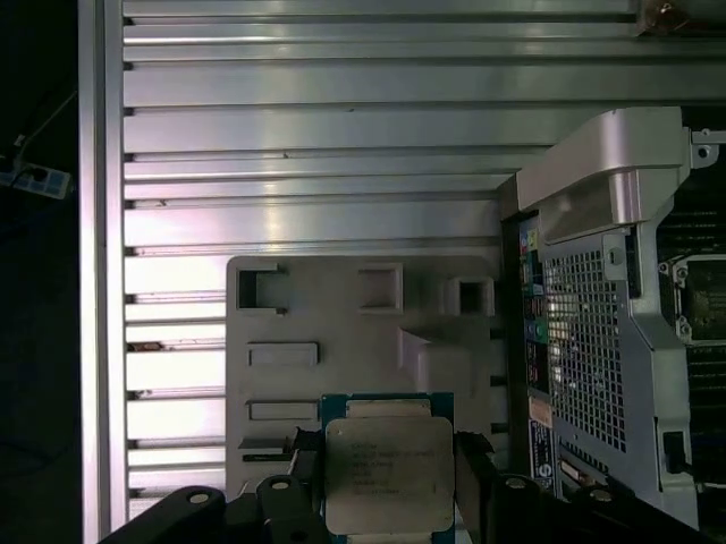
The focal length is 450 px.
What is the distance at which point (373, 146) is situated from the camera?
38.4 cm

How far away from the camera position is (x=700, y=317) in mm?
366

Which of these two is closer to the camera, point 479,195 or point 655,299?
point 655,299

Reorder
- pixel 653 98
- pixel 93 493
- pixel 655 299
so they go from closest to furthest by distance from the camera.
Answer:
pixel 655 299 < pixel 93 493 < pixel 653 98

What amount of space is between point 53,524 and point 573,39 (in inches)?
59.28

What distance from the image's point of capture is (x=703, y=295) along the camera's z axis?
366 mm

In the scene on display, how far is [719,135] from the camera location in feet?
0.720

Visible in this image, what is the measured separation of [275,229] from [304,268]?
0.138ft

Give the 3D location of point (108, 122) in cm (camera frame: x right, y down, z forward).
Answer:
(-21.4, -13.2, 37.7)

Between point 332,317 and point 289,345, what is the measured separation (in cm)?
4.1

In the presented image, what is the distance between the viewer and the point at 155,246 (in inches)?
14.82

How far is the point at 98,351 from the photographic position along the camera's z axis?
0.368 metres

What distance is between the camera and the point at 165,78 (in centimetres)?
38.0

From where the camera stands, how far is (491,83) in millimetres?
389

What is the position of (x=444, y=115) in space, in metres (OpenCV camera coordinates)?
(0.072, -0.141, 0.387)

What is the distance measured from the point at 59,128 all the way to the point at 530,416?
1353mm

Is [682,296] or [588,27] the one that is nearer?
[682,296]

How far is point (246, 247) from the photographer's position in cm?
37.7

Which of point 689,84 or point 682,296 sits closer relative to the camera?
point 682,296

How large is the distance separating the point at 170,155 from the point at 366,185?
169 millimetres

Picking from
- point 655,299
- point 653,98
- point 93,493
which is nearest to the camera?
point 655,299

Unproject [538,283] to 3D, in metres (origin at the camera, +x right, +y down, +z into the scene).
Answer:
(0.133, 0.004, 0.337)

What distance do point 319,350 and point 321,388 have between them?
0.100 ft
